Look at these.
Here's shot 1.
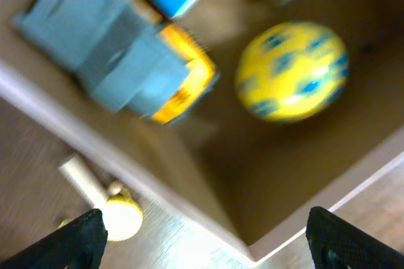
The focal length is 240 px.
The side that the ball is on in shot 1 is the right.
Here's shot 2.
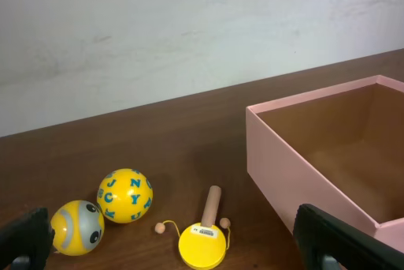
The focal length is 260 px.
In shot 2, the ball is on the left.
